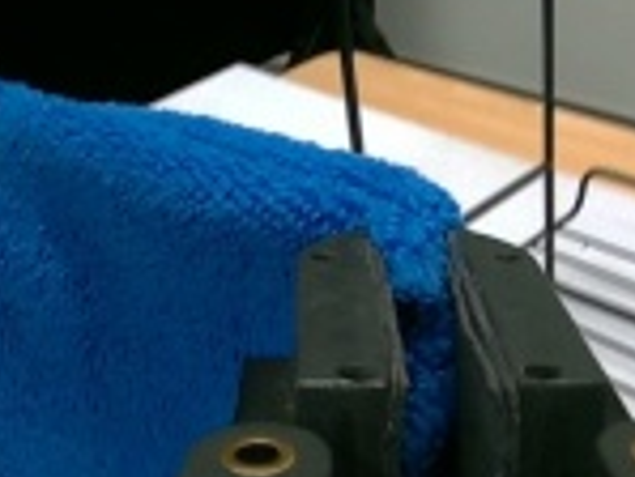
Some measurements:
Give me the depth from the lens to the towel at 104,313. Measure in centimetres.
I'd estimate 16.4 centimetres.
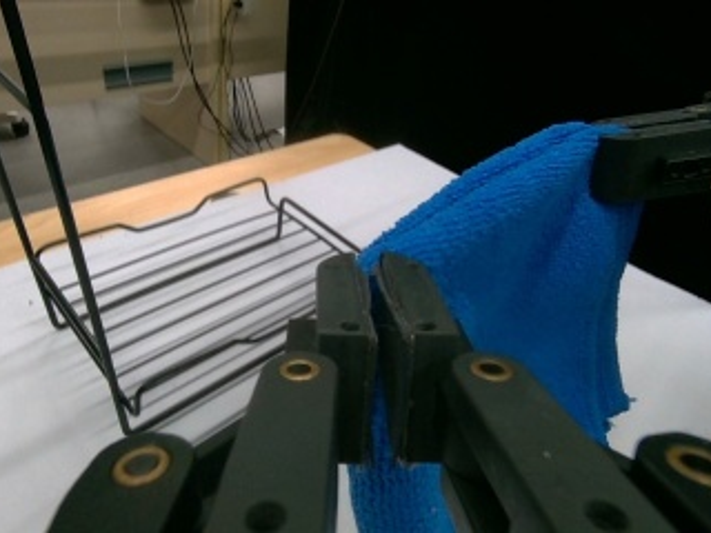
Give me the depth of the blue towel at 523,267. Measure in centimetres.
I'd estimate 16.4 centimetres.
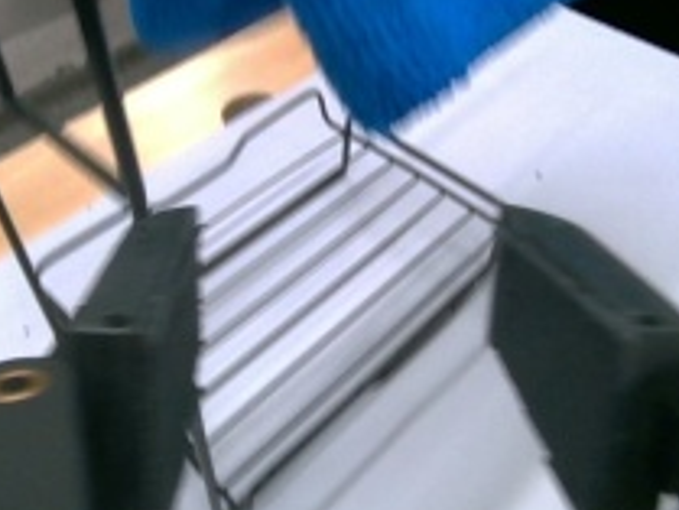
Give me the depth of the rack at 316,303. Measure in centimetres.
I'd estimate 36.7 centimetres.
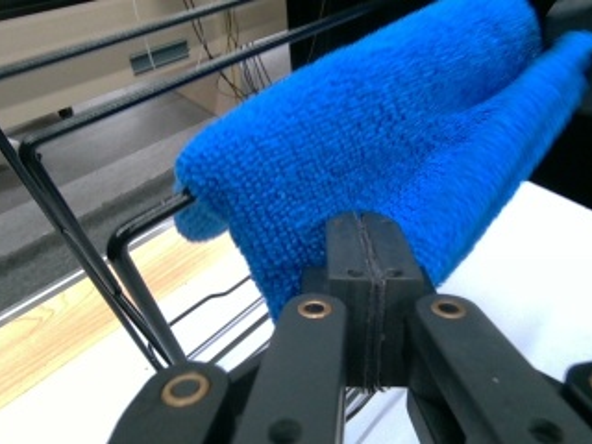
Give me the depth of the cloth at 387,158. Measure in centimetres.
I'd estimate 13.3 centimetres.
